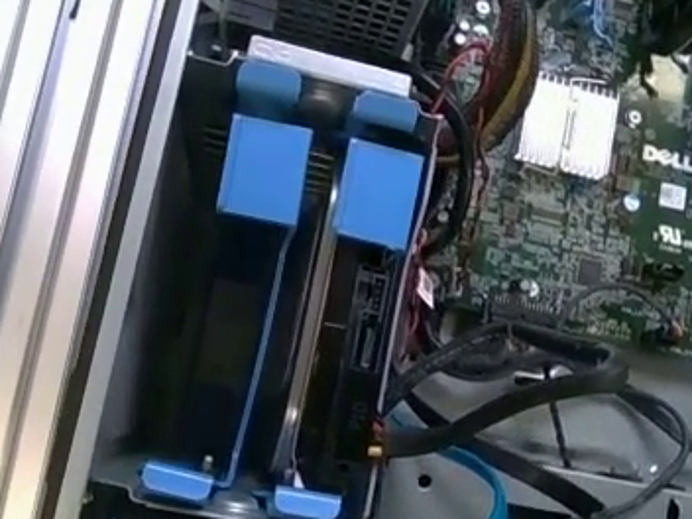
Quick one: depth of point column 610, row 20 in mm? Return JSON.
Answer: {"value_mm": 380}
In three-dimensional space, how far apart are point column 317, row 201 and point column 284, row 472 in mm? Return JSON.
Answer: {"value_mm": 72}
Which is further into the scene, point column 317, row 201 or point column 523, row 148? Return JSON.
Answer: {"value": "point column 523, row 148"}
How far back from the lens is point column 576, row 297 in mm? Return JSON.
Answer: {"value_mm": 346}
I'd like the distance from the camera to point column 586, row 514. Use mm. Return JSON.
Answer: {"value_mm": 234}
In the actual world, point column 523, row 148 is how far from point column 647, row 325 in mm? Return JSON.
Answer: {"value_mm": 100}
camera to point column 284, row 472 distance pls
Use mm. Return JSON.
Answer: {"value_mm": 197}
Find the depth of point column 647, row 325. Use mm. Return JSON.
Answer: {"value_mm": 356}
